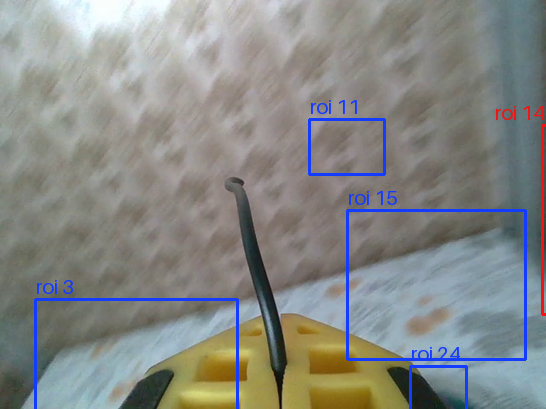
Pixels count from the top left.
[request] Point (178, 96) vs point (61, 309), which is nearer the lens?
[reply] point (178, 96)
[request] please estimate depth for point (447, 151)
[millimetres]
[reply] 596 mm
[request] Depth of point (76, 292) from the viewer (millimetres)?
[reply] 782 mm
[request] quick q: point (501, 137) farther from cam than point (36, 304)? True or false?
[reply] false
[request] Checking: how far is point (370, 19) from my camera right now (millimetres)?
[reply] 493 mm
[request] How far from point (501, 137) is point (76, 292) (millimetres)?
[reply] 947 mm
